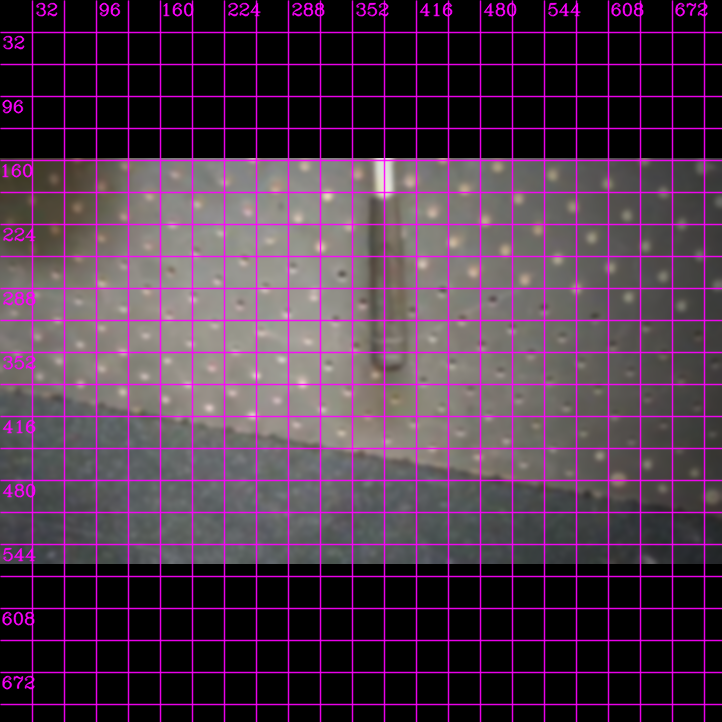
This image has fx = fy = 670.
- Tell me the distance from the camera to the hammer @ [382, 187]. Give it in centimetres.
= 30.3
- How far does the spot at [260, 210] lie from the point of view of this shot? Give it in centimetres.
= 33.0
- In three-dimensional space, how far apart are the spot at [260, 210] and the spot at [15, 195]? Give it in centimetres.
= 13.2
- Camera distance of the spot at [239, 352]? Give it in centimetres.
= 36.3
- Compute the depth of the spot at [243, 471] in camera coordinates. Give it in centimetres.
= 35.3
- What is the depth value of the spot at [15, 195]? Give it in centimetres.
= 33.9
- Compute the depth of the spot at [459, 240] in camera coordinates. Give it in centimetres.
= 32.7
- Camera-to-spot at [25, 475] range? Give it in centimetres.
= 32.5
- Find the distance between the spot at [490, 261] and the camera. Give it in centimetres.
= 32.9
